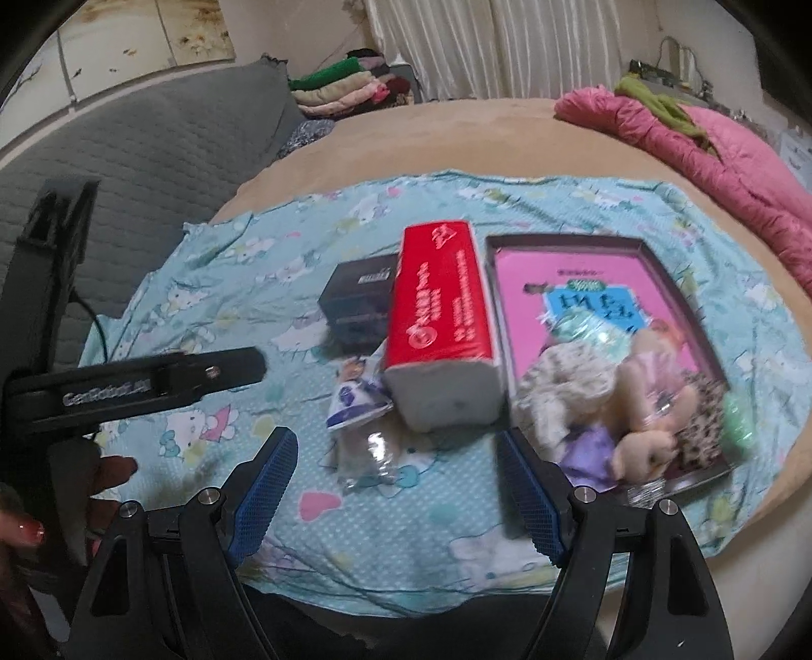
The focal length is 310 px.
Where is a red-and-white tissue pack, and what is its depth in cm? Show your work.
Pixel: (444, 374)
Edge pixels: (389, 331), (493, 319)
Apparent size = sqrt((493 - 389)^2 + (331 - 319)^2) = 105 px
True size ≈ 7.2 cm
Distance = focal length * true size / apparent size = 310 * 7.2 / 105 = 21.3 cm
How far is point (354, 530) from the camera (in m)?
0.207
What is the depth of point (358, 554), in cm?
19.7
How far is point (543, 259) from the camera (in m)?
0.341
